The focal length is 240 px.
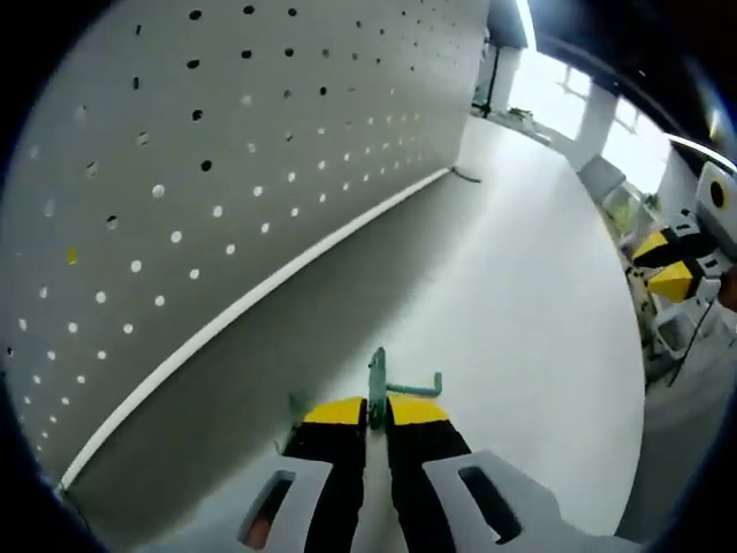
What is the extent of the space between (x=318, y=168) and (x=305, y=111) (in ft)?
0.141

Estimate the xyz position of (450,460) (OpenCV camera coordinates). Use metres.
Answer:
(0.023, 0.051, 0.054)

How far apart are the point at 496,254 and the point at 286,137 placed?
214mm

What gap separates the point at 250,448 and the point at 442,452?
100 mm

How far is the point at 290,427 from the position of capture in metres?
0.108

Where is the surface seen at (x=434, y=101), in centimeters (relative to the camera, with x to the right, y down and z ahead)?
(6.9, -19.9, 21.1)

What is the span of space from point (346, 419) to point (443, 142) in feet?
1.117

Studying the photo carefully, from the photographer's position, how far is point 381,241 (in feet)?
0.714

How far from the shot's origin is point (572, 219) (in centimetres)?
34.0

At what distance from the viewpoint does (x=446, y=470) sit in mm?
50

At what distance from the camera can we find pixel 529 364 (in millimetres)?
144

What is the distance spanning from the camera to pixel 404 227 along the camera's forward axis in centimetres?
23.7

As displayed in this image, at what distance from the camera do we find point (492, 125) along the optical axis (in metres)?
1.143

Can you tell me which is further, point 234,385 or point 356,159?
point 356,159

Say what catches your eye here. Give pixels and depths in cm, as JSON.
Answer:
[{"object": "white perforated metal pegboard", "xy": [230, 173], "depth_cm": 9.8}]

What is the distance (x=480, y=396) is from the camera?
0.422 ft

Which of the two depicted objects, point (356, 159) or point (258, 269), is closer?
point (258, 269)

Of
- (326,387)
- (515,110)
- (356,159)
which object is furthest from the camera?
(515,110)
